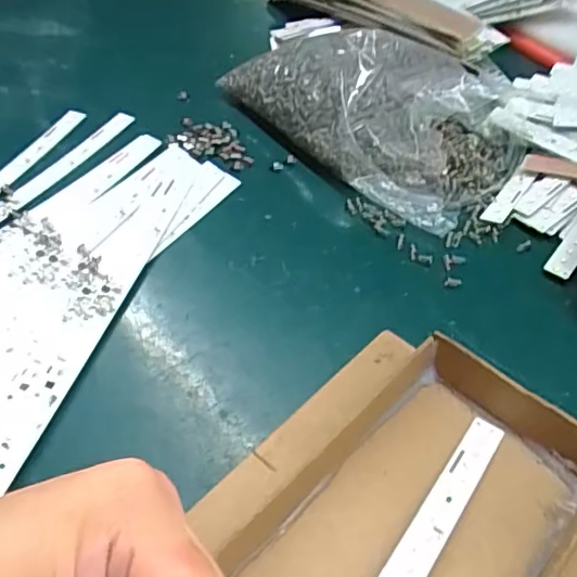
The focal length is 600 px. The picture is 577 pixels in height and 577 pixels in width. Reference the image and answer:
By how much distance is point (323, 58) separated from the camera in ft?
1.774

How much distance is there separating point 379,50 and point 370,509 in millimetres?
391

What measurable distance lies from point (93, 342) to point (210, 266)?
0.101 metres

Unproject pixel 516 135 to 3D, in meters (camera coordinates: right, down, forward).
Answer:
(0.196, -0.132, 0.519)

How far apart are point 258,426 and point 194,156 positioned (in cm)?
26.8

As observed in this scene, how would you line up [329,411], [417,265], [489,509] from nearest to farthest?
[489,509] < [329,411] < [417,265]

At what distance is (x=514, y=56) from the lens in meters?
0.682

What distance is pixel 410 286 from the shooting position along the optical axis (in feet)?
1.401

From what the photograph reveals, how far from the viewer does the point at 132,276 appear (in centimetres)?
41.6

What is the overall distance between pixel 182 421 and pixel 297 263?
0.150 m

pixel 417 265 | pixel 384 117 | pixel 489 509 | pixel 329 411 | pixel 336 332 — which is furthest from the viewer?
pixel 384 117

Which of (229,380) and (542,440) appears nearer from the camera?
(542,440)

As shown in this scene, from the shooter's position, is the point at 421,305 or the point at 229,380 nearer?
the point at 229,380

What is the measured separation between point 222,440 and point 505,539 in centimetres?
15.6

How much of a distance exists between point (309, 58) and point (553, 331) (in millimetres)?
316

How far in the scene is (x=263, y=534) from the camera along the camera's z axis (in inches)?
11.13

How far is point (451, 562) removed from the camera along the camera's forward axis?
29.0 cm

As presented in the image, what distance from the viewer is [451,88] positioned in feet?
1.684

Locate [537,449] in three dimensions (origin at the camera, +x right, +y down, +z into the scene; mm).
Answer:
(139, 90, 337)

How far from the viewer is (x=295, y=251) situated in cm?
45.2

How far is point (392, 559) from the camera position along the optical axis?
0.914 feet

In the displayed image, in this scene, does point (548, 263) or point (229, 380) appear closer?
point (229, 380)

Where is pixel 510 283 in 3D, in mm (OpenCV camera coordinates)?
(158, -3, 429)
